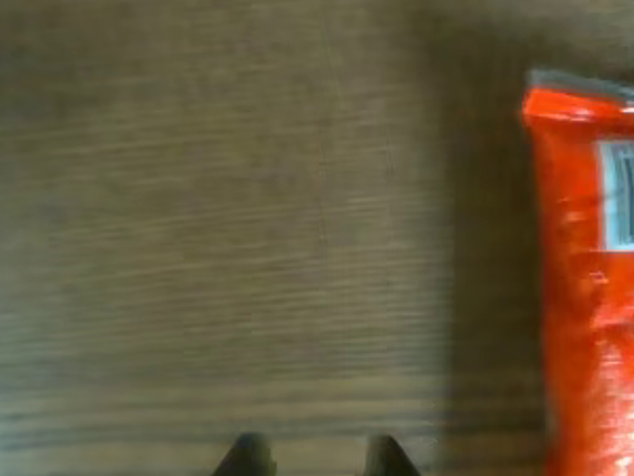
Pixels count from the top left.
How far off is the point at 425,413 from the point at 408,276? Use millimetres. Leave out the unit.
38
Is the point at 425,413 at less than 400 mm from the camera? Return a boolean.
True
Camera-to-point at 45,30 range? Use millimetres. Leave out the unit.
163
